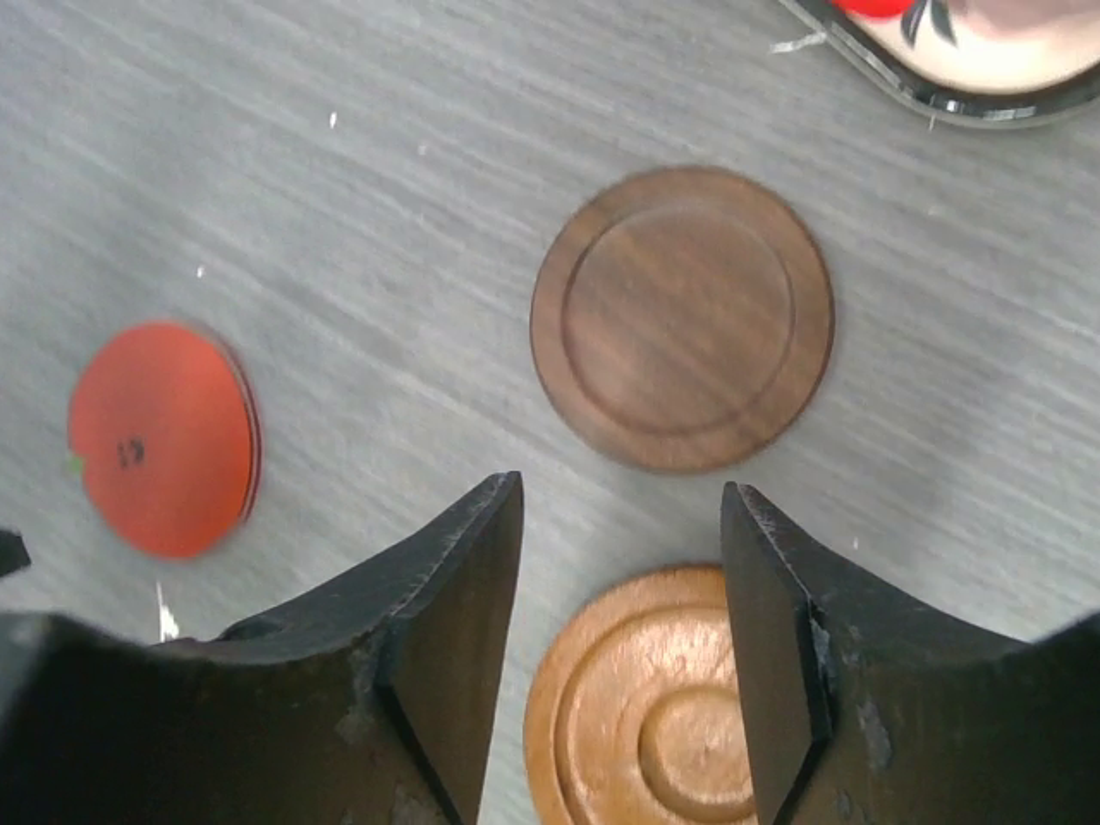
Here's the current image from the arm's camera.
Query: How wide should I open the fingers to get around the brown wooden coaster seen at x=683, y=291? Round it. Spell it out.
Result: nine centimetres
Query: Check which of the orange disc seen at x=162, y=411 and the brown wooden coaster seen at x=683, y=291 is farther from the camera.
Result: the orange disc
